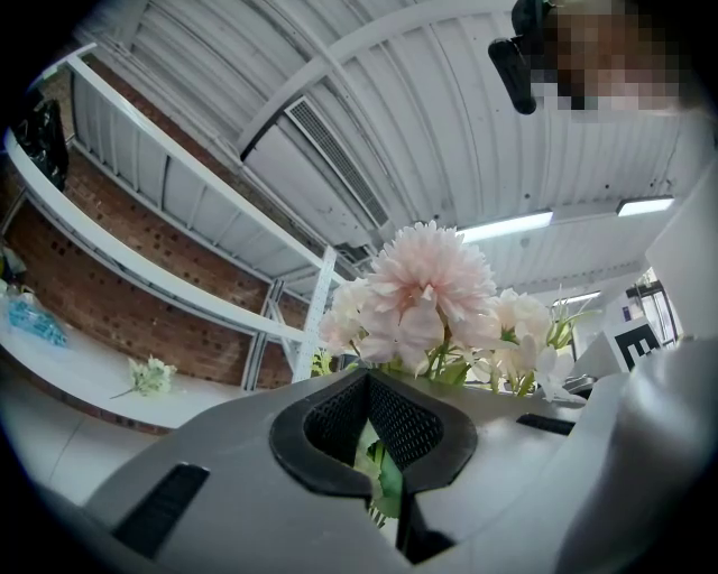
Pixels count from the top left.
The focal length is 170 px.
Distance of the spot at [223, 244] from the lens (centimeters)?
approx. 92.0cm
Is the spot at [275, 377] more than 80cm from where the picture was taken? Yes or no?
yes
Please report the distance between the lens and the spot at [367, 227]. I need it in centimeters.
approx. 169.4cm
